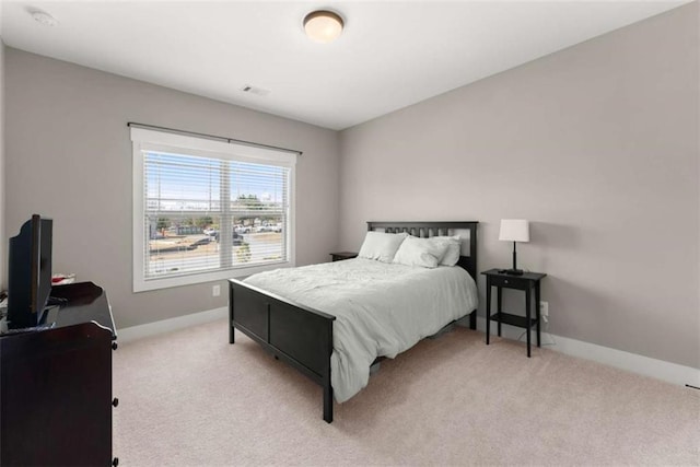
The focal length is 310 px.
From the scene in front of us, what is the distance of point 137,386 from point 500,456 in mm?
2488

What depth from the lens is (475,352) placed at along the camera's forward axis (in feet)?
9.53

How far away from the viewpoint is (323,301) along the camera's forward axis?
2.19 meters

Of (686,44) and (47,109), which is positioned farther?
(47,109)

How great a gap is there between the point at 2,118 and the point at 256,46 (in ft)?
7.12

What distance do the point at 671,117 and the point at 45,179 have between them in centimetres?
517

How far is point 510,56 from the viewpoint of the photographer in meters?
2.90

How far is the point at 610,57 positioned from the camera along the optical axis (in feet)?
8.46

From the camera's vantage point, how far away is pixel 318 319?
2.04 m

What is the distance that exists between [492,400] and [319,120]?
13.4ft

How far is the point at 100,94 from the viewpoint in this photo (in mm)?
3061

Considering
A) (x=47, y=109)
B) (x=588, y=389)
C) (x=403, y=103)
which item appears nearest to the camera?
(x=588, y=389)

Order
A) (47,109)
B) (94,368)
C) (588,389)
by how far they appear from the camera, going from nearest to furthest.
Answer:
(94,368) < (588,389) < (47,109)

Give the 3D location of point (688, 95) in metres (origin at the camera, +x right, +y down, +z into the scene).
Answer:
(2.45, -1.00, 2.27)

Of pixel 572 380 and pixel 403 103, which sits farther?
pixel 403 103

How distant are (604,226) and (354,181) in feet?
10.5

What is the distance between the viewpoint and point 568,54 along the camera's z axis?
2.79m

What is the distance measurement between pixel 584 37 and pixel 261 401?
12.6 ft

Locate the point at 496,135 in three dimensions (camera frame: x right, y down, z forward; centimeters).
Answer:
(154, -104, 330)

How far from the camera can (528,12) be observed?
2297 millimetres

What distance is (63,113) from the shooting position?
2.89m

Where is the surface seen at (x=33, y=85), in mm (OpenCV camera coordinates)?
(-2782, -1297, 2752)
